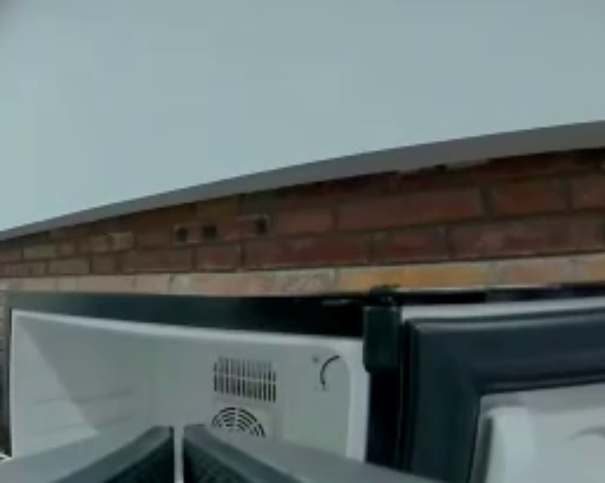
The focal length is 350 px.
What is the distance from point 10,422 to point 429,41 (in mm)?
724

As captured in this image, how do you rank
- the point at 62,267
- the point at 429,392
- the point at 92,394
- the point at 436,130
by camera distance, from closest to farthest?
the point at 429,392 → the point at 92,394 → the point at 436,130 → the point at 62,267

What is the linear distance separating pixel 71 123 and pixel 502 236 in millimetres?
938

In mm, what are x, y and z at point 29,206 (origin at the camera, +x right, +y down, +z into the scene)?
(-741, -110, 785)

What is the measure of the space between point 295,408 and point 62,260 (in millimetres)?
882

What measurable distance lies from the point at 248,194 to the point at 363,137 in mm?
275

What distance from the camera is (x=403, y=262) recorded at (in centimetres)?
57.9

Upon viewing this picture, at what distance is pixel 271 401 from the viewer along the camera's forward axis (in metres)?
0.391

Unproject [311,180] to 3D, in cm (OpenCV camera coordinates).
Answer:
(1.7, -9.8, 58.6)

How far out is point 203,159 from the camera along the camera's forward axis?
587 mm

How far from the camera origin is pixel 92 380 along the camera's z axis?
381 millimetres

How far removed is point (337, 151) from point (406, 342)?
0.416 metres

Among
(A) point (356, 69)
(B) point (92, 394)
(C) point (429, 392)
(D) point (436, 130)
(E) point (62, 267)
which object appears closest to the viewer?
(C) point (429, 392)

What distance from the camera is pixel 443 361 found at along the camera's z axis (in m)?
0.115

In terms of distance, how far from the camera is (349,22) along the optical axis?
525 millimetres

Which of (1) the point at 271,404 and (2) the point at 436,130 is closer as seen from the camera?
(1) the point at 271,404

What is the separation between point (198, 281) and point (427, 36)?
584 mm

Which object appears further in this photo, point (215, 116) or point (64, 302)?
point (215, 116)

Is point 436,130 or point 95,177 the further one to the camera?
point 95,177

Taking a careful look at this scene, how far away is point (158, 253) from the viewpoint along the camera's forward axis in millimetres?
759

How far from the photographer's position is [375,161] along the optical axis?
0.524m

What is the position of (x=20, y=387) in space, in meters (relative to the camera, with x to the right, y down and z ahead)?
(-0.303, 0.168, 0.291)

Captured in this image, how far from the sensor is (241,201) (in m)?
0.697
